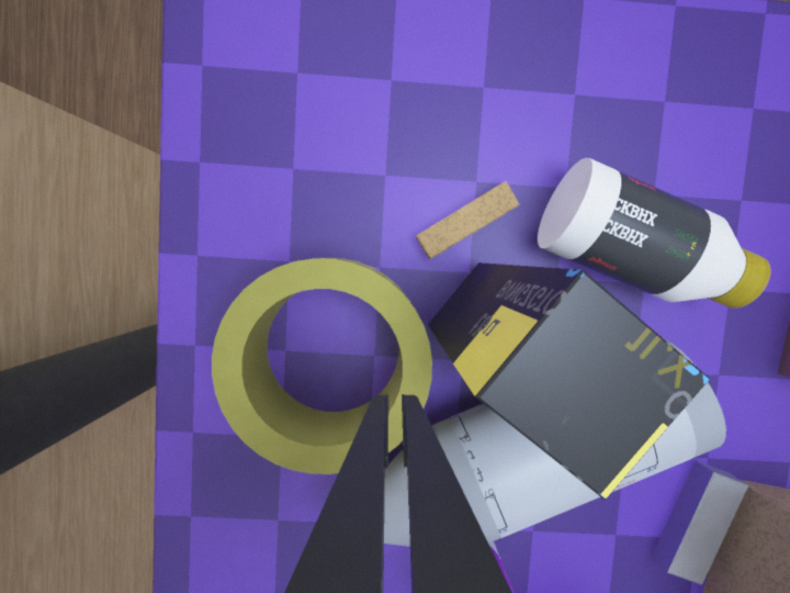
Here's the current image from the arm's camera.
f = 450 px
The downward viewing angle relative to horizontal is 85°.
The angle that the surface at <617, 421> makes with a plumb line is 90°.
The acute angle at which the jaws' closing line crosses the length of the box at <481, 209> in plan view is 31°.
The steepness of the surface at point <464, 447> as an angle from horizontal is 53°.
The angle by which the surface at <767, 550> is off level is 90°.
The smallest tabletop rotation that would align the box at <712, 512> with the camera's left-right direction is 69°.
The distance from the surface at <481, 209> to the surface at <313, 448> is 15cm.
